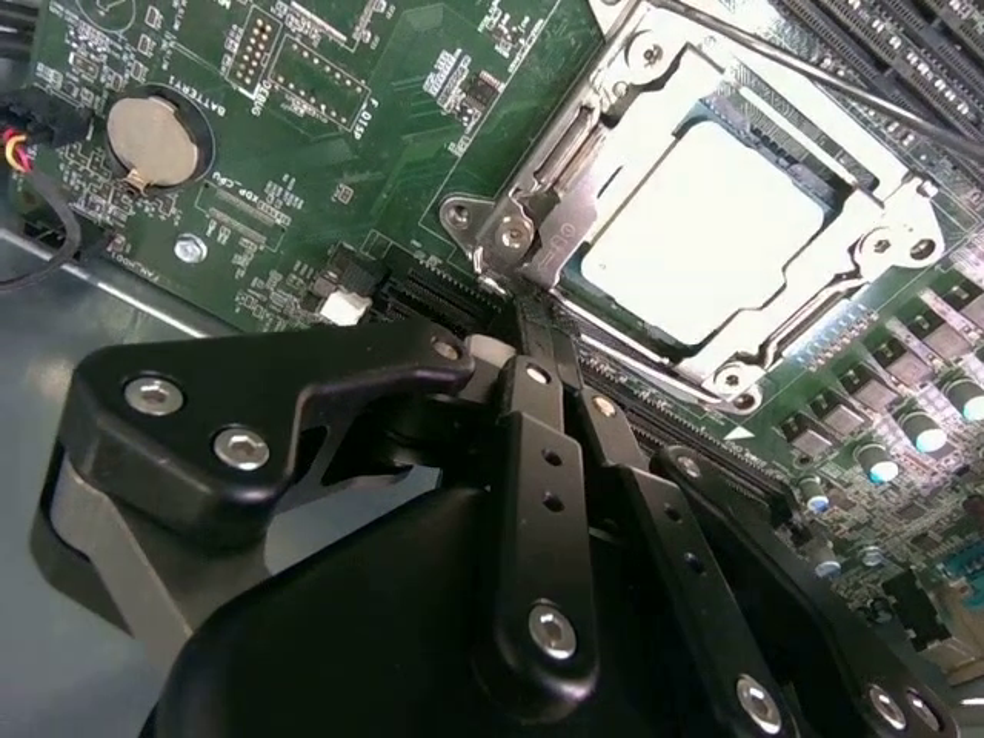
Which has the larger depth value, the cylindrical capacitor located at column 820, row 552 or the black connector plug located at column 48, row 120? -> the cylindrical capacitor
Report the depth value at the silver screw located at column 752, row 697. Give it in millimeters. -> 65 mm
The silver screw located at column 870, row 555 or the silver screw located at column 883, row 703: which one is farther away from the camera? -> the silver screw located at column 870, row 555
